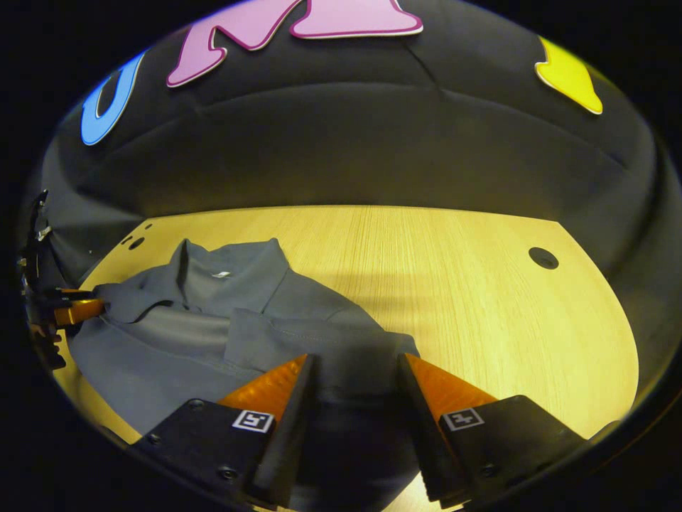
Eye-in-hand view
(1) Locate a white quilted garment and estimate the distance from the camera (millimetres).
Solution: I can't tell, because I don't see any white quilted garment.
(2) Give me the depth of the pale wooden table near (463, 299). Reply in plain English.
Solution: Close to 203 mm.
(3) What's the depth to the point at (382, 215)? Reply in plain English.
Solution: Approximately 340 mm.
(4) How far back from the lens is the point at (312, 254)? Reply in plain English.
Solution: I'd say 285 mm.
